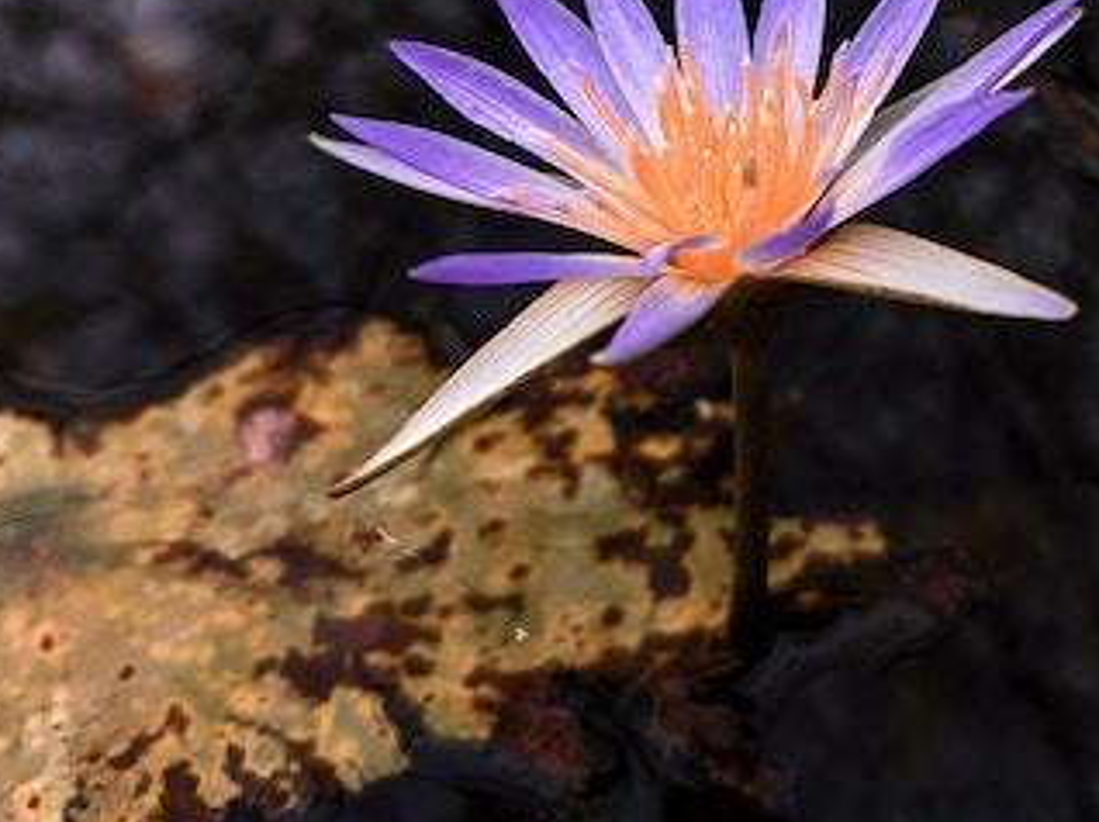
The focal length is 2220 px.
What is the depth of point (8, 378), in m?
0.417
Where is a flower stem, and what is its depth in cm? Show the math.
Position in the image: (751, 488)
Opposite edges: (748, 316), (751, 657)
Size in pixels = √((751 - 748)² + (657 - 316)²) = 341 px
Physical size ≈ 5.3 cm
Depth = focal length · physical size / size in pixels = 2220 · 5.3 / 341 = 34.5 cm
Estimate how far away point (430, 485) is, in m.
0.386
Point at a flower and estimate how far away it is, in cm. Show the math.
Position in the image: (699, 150)
Opposite edges: (326, 150), (1073, 25)
Size in pixels = √((1073 - 326)² + (150 - 25)²) = 757 px
Physical size ≈ 11.3 cm
Depth = focal length · physical size / size in pixels = 2220 · 11.3 / 757 = 33.1 cm
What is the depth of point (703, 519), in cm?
38.1
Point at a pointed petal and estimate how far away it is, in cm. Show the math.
Position in the image: (506, 364)
Opposite edges: (333, 492), (641, 281)
Size in pixels = √((641 - 333)² + (492 - 281)²) = 373 px
Physical size ≈ 5.1 cm
Depth = focal length · physical size / size in pixels = 2220 · 5.1 / 373 = 30.4 cm
